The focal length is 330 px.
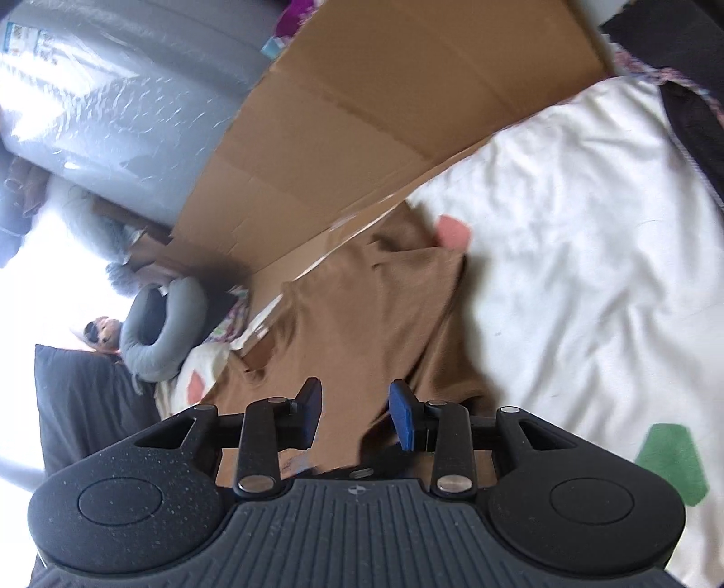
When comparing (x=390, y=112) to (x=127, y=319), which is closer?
(x=390, y=112)

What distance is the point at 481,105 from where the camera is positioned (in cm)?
27.0

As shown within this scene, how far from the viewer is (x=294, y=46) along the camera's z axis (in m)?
0.22

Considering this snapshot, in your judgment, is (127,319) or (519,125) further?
(127,319)

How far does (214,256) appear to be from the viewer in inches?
28.60

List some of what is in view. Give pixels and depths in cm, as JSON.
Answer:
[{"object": "white sheet", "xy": [588, 253], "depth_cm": 18.4}, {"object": "grey neck pillow", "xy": [159, 335], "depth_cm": 72.2}]

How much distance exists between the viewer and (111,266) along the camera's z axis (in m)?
0.69

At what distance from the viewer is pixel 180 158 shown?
1.543 feet

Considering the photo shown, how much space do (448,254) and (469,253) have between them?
20 millimetres

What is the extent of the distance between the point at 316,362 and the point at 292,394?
5.8 centimetres

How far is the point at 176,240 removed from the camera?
0.67 meters

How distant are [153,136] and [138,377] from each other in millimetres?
548

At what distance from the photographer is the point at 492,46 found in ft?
0.66

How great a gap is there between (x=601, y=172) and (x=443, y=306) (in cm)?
16.6

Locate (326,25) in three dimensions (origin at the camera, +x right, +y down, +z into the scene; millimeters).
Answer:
(-24, -227, 197)

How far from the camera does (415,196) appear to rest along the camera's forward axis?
1.170ft

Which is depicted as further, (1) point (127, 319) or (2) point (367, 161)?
(1) point (127, 319)

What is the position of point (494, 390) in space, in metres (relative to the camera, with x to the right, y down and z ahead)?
(0.094, 0.056, 0.213)
